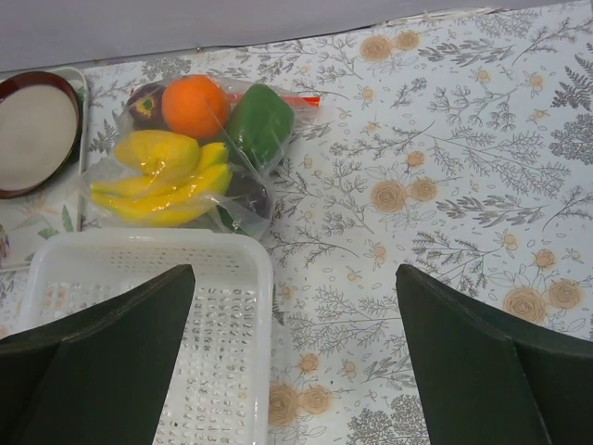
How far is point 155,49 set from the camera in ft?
1.819

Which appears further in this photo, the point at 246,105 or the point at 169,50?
the point at 169,50

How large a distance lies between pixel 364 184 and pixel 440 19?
9.52 inches

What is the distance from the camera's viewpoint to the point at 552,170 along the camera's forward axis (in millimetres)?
397

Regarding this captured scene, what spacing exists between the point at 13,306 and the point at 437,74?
642 millimetres

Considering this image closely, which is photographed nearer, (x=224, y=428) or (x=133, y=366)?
(x=133, y=366)

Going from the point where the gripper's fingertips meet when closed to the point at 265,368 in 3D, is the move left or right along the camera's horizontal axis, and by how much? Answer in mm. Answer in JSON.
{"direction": "left", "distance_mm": 26}

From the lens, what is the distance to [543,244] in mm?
383

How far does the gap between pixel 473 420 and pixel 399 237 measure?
341 millimetres

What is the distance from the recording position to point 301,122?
47.1cm

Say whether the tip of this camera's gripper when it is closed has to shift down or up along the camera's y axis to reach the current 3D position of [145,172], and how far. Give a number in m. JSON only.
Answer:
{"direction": "up", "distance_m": 0.075}

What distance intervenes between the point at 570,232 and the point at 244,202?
342 millimetres

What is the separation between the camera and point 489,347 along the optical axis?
0.251 ft

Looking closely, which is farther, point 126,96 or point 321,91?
point 126,96

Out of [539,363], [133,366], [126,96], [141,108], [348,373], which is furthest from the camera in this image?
[126,96]

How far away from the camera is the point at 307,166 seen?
457 millimetres

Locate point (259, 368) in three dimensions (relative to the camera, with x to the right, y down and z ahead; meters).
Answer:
(-0.032, 0.121, 0.311)

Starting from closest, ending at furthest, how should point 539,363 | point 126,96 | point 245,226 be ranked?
point 539,363 < point 245,226 < point 126,96

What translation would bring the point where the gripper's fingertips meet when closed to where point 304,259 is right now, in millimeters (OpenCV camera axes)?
(10, 19, 281)

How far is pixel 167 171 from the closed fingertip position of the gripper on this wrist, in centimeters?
26.5

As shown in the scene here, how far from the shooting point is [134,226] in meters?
0.385

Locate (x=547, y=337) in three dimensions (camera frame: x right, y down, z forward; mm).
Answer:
(52, 23, 75)

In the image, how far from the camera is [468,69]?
44.2cm

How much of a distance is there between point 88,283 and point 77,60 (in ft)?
1.271

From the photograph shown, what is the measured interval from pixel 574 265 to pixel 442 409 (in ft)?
1.201

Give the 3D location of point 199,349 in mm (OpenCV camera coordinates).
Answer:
(-115, 145, 431)

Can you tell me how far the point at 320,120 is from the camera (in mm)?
467
